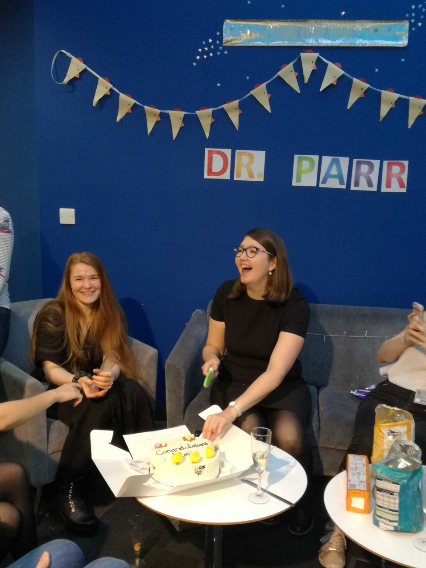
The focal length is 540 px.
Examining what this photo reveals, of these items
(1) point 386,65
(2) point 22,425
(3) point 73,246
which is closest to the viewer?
(2) point 22,425

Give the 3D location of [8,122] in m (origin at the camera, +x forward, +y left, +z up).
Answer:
(3.52, 1.34, 1.05)

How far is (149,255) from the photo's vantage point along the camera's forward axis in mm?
3495

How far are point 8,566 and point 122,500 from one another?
1333 mm

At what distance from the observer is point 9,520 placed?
164 centimetres

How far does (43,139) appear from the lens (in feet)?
11.6

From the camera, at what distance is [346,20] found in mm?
3049

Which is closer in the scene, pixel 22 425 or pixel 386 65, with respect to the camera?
pixel 22 425

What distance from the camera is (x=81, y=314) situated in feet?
8.86

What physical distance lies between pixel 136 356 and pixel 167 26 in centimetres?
198

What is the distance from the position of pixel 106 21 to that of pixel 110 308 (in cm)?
185

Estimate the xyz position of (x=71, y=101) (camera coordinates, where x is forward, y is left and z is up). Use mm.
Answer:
(3455, 904, 1164)

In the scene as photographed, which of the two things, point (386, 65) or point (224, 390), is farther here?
point (386, 65)

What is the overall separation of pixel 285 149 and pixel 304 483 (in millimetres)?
2070

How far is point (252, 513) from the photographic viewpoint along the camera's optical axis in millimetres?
1567

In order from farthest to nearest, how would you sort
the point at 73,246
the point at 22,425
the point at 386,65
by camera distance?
1. the point at 73,246
2. the point at 386,65
3. the point at 22,425

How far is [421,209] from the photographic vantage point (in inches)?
123

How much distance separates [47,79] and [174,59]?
843 mm

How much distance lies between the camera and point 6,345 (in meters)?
2.78

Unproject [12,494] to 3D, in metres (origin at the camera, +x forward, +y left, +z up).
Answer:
(1.73, 0.66, -0.70)

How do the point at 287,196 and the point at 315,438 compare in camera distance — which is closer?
the point at 315,438

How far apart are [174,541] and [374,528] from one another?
1.04 meters

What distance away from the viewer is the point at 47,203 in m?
3.58
